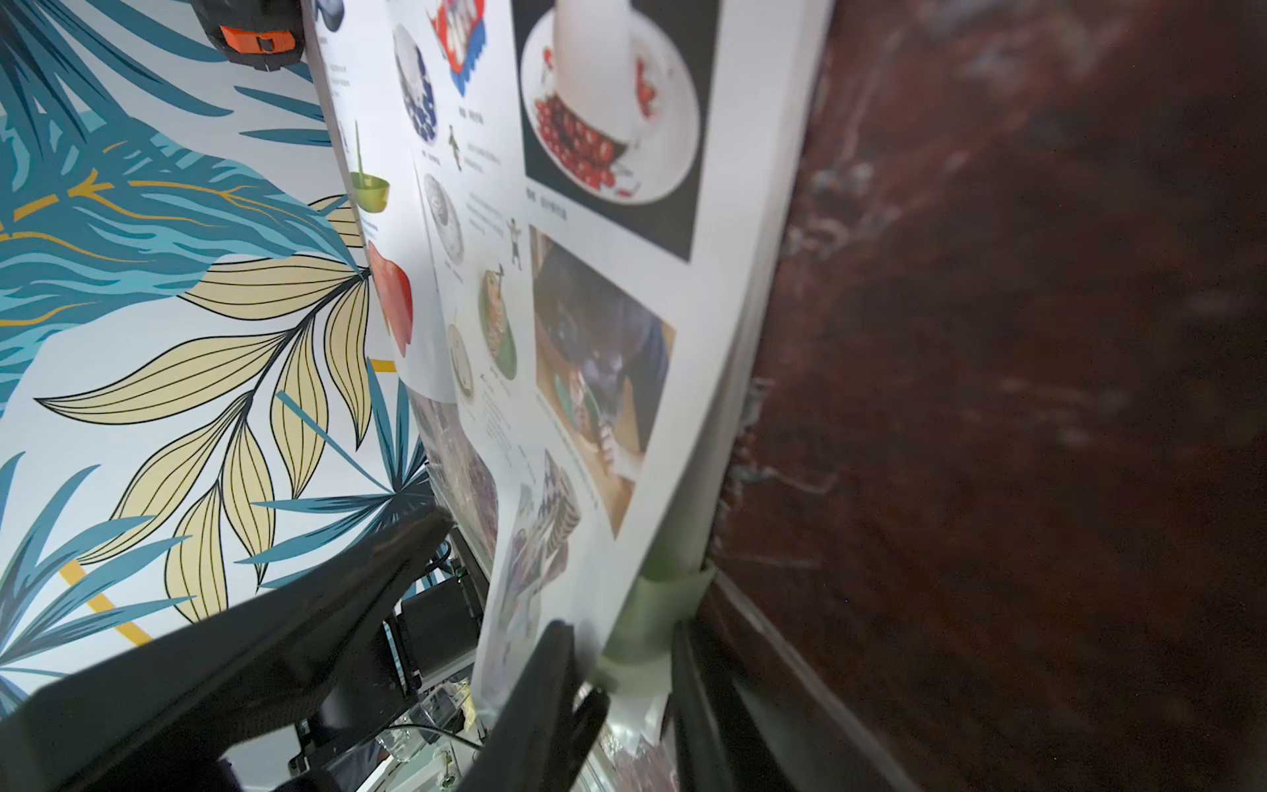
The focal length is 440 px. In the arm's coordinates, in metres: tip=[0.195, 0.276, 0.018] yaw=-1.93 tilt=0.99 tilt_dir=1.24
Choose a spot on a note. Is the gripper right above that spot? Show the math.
Note: at (651, 604)
Going straight down, the gripper lands at: (626, 642)
Error right in the image ≈ 0.005 m
Error up in the image ≈ 0.016 m
Image right, in the arm's axes = (cos(yaw), sin(yaw)) = (cos(-1.93), sin(-1.93)) = (-0.352, -0.936)
Image up, in the arm's axes = (-sin(yaw), cos(yaw)) = (0.936, -0.352)
Move = error right * image right + error up * image up = 0.005 * (-0.352, -0.936) + 0.016 * (0.936, -0.352) = (0.013, -0.010) m
Target = tip + move = (0.195, 0.276) + (0.013, -0.010) = (0.208, 0.266) m
Length of the move = sqrt(0.013^2 + (-0.010)^2) = 0.016 m
Lined up (within 0.02 m)? 0.016 < 0.02, so yes
